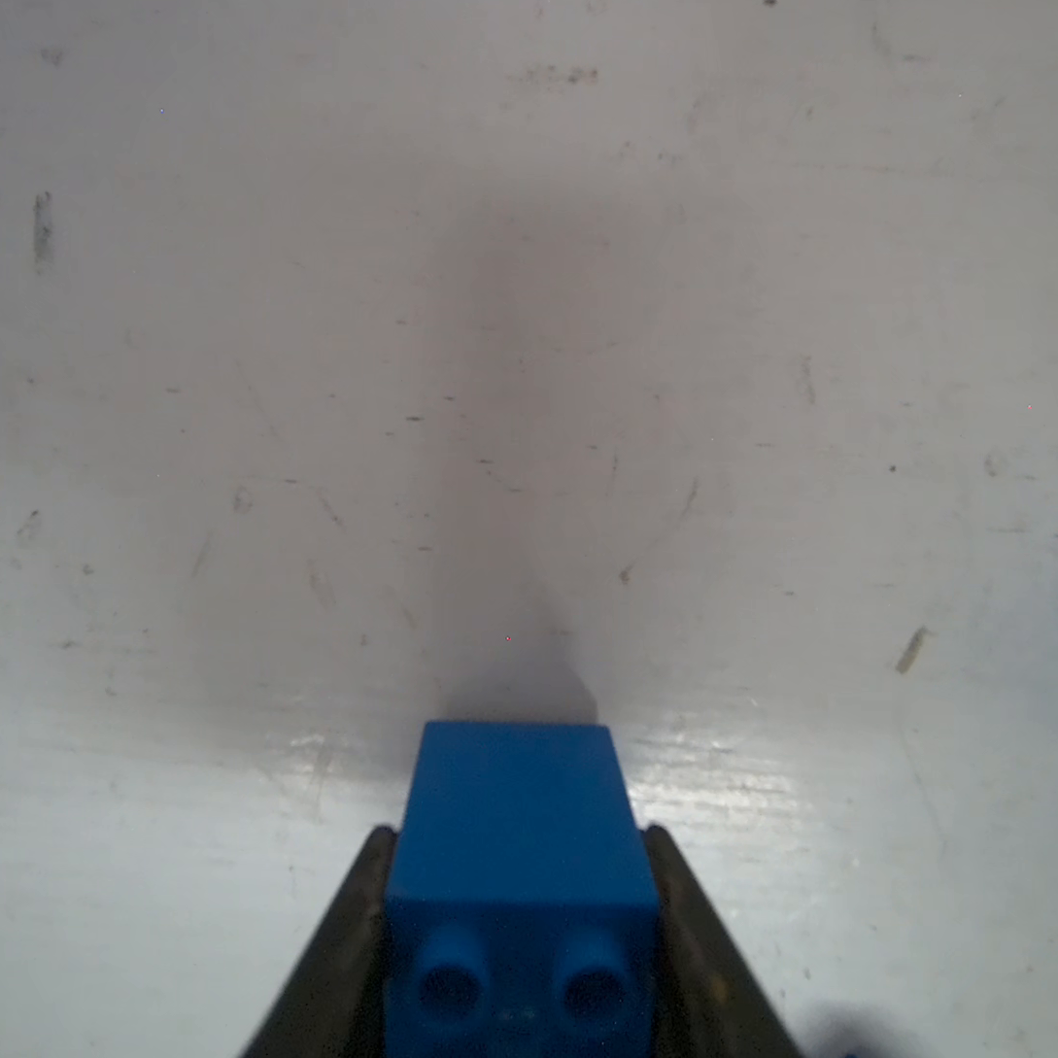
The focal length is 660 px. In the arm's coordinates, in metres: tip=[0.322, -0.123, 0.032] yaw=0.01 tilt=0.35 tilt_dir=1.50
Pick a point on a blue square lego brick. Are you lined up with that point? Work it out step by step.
Blue square lego brick: at (522, 904)
Where the gripper would land: (515, 855)
Error right in the picture ≈ 0.000 m
Error up in the picture ≈ 0.009 m (measured parallel to the ground, though from here the point appears below the landing spot)
Picture right, in the arm's axes = (cos(yaw), sin(yaw)) = (cos(0.01), sin(0.01)) = (1.000, 0.010)
Picture up, in the arm's axes = (-sin(yaw), cos(yaw)) = (-0.010, 1.000)
Move = error right × picture right + error up × picture up = 0.000 × (1.000, 0.010) + 0.009 × (-0.010, 1.000) = (0.000, 0.009) m
Target = tip + move = (0.322, -0.123) + (0.000, 0.009) = (0.322, -0.114) m
Length of the move = √(0.000² + 0.009²) = 0.009 m
Lined up (within 0.02 m)? 0.009 < 0.02, so yes
